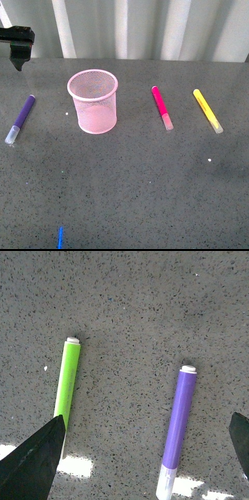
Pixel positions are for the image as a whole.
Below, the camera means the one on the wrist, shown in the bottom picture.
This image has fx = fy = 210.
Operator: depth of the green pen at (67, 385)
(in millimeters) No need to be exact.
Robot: Approximately 197 mm
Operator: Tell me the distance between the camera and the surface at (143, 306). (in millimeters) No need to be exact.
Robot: Approximately 192 mm
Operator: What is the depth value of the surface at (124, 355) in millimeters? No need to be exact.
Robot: Approximately 197 mm
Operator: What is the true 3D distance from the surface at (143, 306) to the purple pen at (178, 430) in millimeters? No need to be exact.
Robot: Approximately 118 mm
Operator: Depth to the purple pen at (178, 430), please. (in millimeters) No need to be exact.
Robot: Approximately 189 mm
